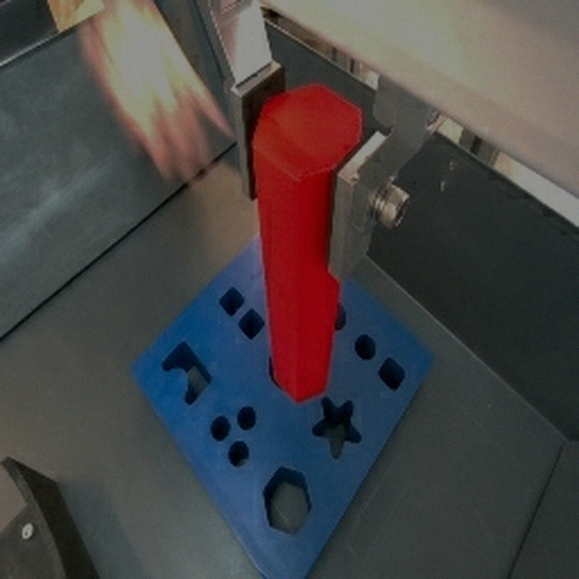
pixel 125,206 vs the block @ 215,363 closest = the block @ 215,363
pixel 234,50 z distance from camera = 5 inches
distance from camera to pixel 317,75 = 16 inches
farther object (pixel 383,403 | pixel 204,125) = pixel 204,125
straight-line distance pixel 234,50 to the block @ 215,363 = 11 inches
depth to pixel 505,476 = 14 inches
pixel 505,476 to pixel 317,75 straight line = 15 inches
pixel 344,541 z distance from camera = 13 inches
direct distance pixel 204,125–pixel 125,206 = 6 inches
